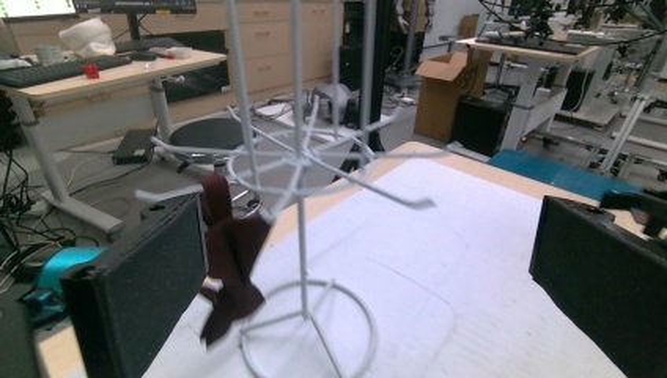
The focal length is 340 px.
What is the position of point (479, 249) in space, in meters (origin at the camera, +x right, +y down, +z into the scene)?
(0.202, 0.084, 0.474)

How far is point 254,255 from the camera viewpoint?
0.741 feet

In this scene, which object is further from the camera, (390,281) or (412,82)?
(412,82)

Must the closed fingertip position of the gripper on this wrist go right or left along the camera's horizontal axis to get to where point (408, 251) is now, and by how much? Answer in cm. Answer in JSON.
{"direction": "right", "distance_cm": 9.2}

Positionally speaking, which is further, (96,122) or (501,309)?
(96,122)

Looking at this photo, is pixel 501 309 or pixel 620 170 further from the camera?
pixel 620 170

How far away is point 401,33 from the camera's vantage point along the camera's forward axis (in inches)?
145.81

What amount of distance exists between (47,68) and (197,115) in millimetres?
1618

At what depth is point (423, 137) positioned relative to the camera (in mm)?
2613

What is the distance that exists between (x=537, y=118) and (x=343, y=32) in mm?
2292

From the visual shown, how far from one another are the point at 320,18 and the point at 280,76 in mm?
695

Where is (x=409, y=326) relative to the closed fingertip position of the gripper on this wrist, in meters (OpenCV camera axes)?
(0.071, 0.138, 0.248)

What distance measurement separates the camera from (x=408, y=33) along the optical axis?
3.666m

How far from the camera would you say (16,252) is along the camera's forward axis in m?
1.278

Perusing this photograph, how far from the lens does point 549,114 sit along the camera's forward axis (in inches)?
90.17

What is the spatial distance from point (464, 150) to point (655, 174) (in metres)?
1.226

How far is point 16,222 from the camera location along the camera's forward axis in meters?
1.470

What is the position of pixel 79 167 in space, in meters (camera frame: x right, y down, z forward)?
(-1.472, -0.124, 1.960)

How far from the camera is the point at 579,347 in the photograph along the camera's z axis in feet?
1.143

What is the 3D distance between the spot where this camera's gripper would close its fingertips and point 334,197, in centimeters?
45.8

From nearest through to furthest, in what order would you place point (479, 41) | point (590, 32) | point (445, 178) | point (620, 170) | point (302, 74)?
point (445, 178)
point (590, 32)
point (479, 41)
point (620, 170)
point (302, 74)

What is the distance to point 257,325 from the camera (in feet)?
1.154

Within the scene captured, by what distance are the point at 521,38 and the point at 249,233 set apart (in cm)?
224.1

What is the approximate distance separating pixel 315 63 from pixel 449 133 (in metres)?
1.633

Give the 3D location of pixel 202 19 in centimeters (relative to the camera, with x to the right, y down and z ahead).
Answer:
(-94.8, -122.0, 244.4)

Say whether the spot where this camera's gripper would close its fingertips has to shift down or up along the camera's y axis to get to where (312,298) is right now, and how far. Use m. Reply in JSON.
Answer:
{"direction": "down", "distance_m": 0.117}

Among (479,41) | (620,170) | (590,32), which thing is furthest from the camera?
(620,170)
